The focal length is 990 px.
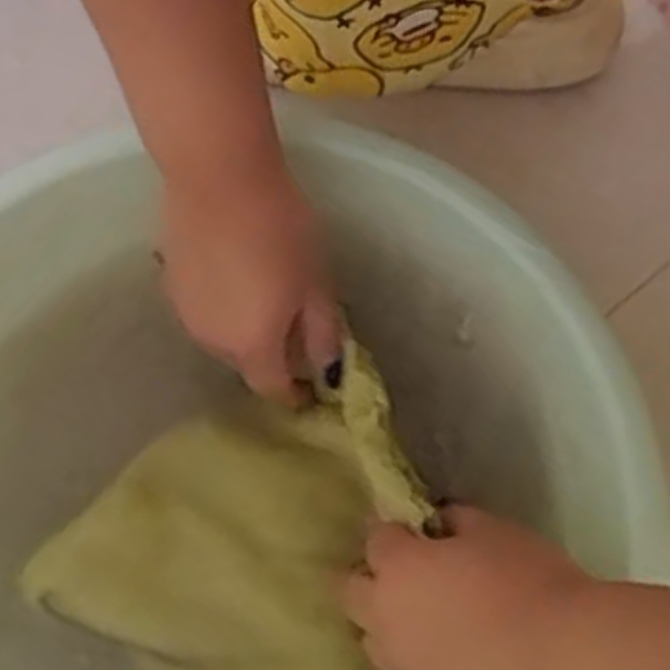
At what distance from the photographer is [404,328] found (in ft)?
1.592

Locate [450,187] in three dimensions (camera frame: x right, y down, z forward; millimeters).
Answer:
(52, -67, 447)

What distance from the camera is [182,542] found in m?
0.466

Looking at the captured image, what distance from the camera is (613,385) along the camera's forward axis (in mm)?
416

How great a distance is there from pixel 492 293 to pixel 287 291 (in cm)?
9.8

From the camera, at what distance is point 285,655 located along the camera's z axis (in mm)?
445

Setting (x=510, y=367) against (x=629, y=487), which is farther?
(x=510, y=367)

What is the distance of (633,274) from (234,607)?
283 mm

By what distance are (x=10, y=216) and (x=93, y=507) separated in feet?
0.458

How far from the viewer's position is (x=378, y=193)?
18.33 inches

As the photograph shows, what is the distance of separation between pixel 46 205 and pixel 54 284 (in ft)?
0.155

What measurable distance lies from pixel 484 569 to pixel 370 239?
0.580 ft

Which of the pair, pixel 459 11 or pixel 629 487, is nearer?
pixel 629 487

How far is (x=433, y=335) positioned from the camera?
1.576 feet

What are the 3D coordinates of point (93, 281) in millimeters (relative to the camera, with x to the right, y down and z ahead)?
(-123, -28, 500)

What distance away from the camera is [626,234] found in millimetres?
568

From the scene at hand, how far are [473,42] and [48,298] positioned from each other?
25.7cm

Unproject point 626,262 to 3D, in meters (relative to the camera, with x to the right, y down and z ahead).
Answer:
(0.162, -0.042, 0.562)

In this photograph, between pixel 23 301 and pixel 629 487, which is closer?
pixel 629 487

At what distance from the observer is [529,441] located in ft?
1.504

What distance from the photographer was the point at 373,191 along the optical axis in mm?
466
